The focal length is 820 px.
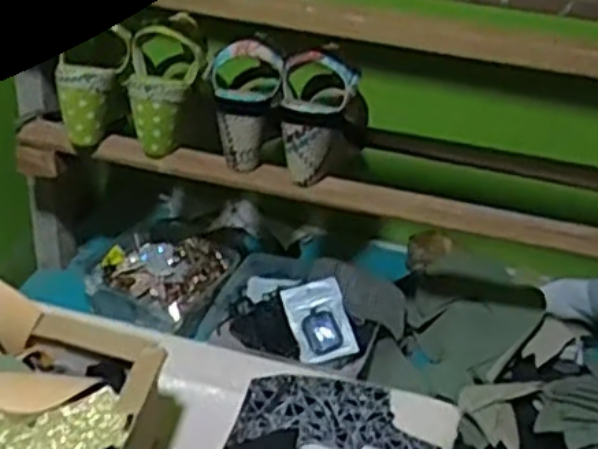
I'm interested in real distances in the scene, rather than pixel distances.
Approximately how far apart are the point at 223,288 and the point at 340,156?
0.25 meters

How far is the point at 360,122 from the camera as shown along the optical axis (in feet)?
2.99

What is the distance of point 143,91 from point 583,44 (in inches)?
16.95

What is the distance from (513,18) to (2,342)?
523 millimetres

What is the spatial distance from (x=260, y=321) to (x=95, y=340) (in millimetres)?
310

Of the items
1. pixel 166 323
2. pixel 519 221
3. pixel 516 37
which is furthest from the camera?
pixel 166 323

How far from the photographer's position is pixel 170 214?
122.4 centimetres

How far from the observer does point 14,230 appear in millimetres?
1058

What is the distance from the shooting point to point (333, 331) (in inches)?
37.14

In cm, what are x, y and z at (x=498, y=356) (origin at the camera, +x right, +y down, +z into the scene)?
(24.3, 16.1, 99.5)

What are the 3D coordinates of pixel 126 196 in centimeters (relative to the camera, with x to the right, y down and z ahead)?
(-27.5, -4.5, 131.8)

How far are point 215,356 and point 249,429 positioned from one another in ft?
0.35

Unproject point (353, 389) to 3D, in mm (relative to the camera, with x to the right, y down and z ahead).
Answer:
(51, 155, 769)

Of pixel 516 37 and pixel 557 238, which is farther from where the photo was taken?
pixel 557 238

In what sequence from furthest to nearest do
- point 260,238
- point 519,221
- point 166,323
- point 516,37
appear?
point 260,238 → point 166,323 → point 519,221 → point 516,37

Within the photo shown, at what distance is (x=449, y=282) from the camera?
1.04 meters

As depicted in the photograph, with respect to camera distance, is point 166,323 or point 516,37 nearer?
point 516,37

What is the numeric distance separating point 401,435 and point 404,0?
0.39 meters

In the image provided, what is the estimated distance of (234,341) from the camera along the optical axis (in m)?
0.94

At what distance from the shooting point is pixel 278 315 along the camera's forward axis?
0.96 m

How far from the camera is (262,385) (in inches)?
29.96

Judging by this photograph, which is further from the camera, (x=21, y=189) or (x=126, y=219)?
(x=126, y=219)

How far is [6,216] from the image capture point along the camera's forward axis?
3.399 feet
